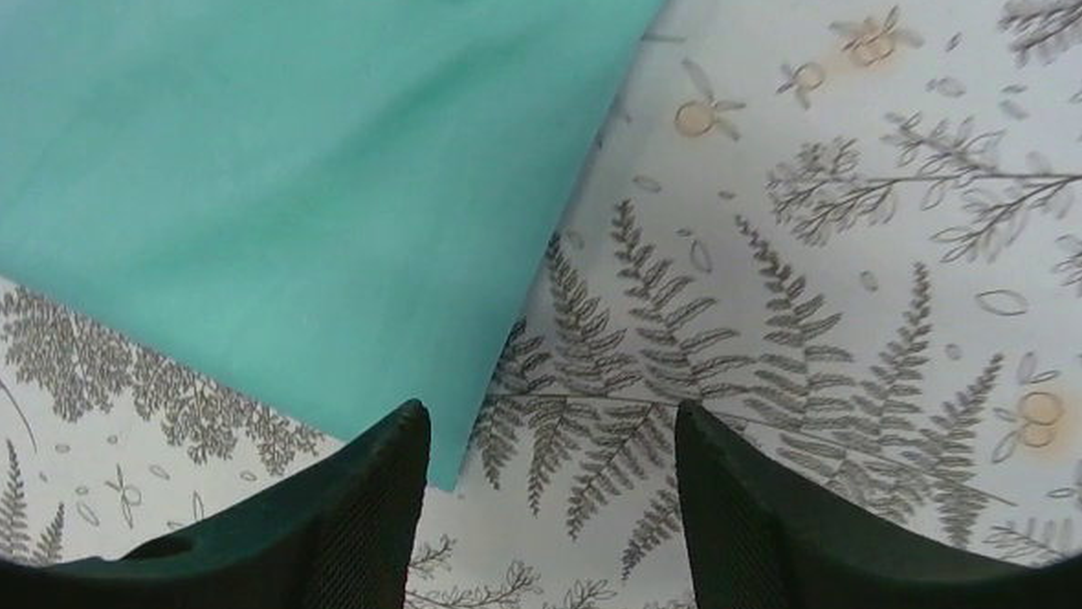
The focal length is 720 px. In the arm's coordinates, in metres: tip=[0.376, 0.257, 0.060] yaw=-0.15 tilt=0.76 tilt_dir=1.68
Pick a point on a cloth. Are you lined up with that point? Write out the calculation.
Cloth: pixel (285, 112)
Spot straight below the gripper: (590, 371)
Offset right in the picture ≈ -0.085 m
Offset up in the picture ≈ 0.069 m
Picture right, in the arm's axes = (cos(yaw), sin(yaw)) = (cos(-0.15), sin(-0.15)) = (0.989, -0.149)
Picture up, in the arm's axes = (-sin(yaw), cos(yaw)) = (0.149, 0.989)
Move = offset right · picture right + offset up · picture up = -0.085 · (0.989, -0.149) + 0.069 · (0.149, 0.989) = (-0.074, 0.081) m
New position = tip + move = (0.376, 0.257) + (-0.074, 0.081) = (0.302, 0.338) m
Distance to move = √((-0.074)² + 0.081²) = 0.110 m
Lined up (within 0.02 m)? 0.110 ≥ 0.02, so no
